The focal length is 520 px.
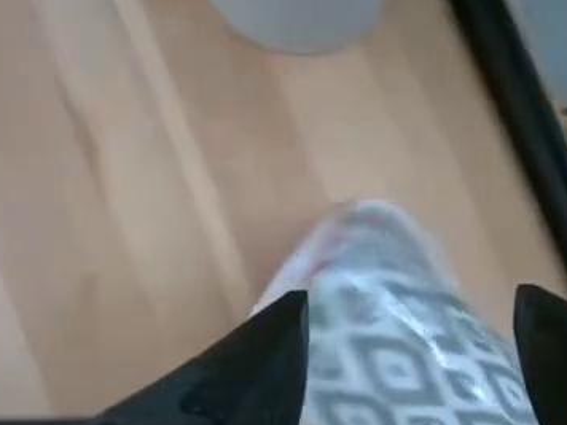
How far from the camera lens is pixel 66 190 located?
23.9cm

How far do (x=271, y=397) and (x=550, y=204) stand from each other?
0.702 ft

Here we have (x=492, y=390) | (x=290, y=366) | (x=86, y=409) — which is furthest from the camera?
(x=86, y=409)

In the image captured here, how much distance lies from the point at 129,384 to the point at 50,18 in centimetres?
16.6

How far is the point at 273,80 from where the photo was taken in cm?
25.2

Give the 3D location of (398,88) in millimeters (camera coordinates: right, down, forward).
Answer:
(58, -62, 254)

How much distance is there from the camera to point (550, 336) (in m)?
0.082

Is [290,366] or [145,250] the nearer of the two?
[290,366]

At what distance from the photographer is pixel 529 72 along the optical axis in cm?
24.3

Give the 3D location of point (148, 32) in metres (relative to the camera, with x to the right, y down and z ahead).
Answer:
(-0.060, -0.083, 0.252)

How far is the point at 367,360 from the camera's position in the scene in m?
0.174

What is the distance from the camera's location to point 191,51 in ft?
0.828

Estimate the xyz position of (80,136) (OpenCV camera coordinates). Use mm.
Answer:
(-88, -33, 243)

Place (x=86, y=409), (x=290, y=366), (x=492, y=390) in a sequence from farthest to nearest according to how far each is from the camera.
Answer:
(x=86, y=409) → (x=492, y=390) → (x=290, y=366)

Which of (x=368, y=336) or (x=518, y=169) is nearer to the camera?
(x=368, y=336)

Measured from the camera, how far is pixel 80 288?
0.761 ft

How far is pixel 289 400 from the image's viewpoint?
0.085 meters

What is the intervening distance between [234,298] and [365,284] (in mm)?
75

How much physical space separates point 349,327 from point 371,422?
0.035 metres

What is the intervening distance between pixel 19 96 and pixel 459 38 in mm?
209

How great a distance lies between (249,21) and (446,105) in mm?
103

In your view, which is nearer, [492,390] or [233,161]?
[492,390]

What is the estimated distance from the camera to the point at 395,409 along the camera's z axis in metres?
0.173
